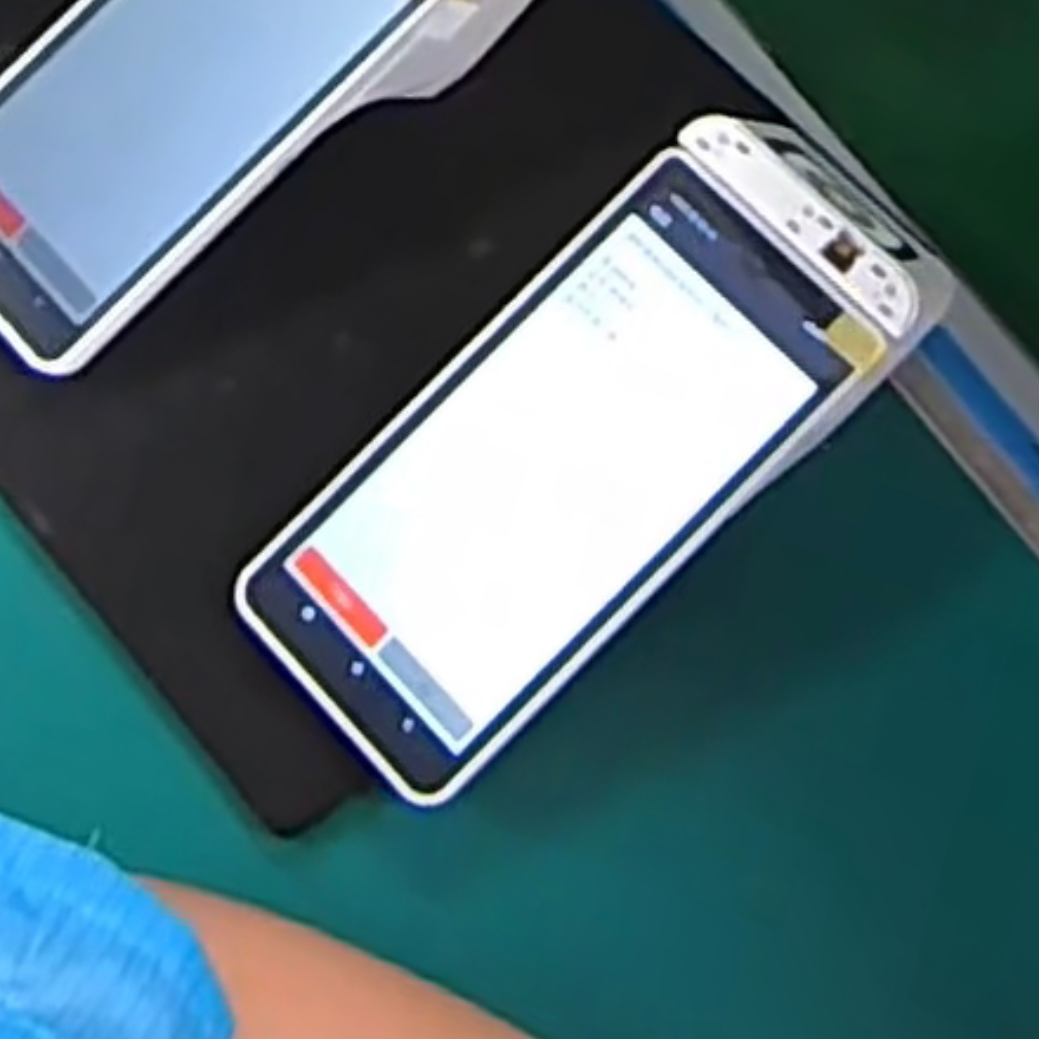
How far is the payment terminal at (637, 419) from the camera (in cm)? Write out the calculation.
Edge pixels: (323, 714), (855, 182)
Physical span ≈ 20.5 cm
Span in the image = √((855 − 323)² + (714 − 182)²) = 752 px
Focal length ≈ 1670 px
Distance = focal length × physical span ÷ span in the image = 1670 × 20.5 ÷ 752 = 45.5 cm
